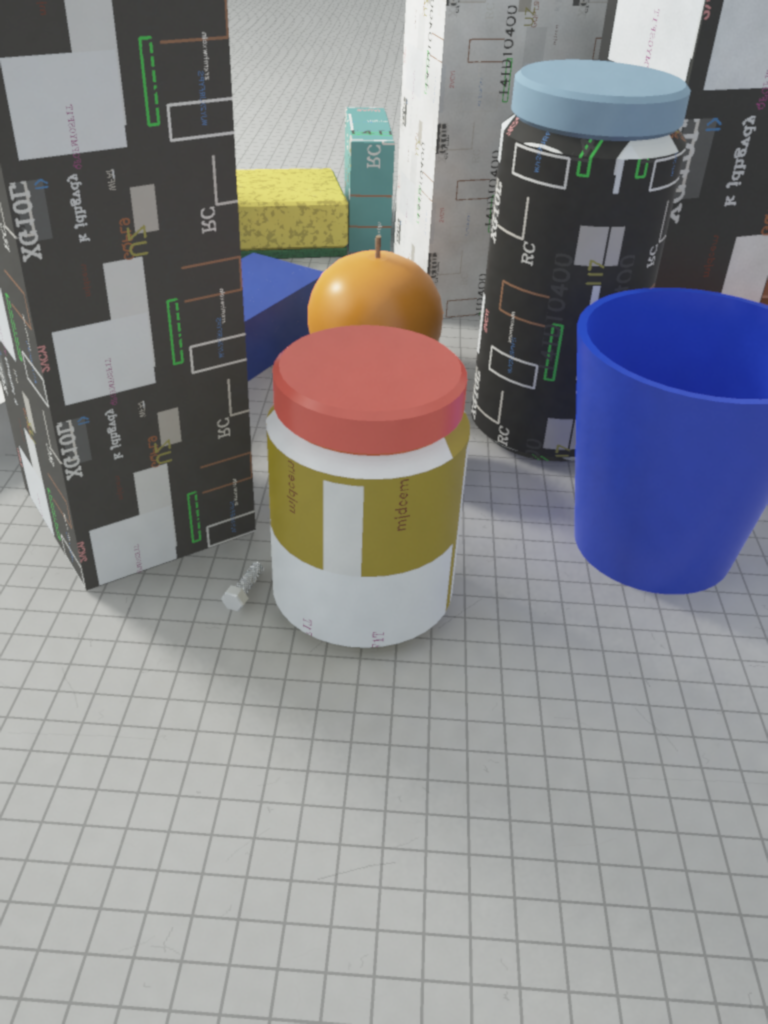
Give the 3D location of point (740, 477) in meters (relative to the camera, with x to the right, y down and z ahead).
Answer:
(0.117, -0.011, 0.305)

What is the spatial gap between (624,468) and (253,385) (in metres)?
0.21

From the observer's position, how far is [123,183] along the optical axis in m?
0.27

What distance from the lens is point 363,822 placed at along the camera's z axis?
0.26 metres

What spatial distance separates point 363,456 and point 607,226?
149 millimetres

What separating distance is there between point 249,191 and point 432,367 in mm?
357

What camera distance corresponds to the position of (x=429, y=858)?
10.01 inches

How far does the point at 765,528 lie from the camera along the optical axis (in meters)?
0.38

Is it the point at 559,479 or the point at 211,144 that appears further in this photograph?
the point at 559,479

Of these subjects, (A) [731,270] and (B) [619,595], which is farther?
(A) [731,270]

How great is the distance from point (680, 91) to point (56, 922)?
334mm

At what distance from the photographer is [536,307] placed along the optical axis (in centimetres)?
37.1

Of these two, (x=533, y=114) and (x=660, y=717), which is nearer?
(x=660, y=717)

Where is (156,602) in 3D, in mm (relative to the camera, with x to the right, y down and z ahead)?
(-81, 32, 332)

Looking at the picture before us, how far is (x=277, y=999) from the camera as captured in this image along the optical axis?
0.729 feet

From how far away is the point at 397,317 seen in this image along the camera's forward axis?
0.43 metres

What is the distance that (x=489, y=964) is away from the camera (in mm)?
231
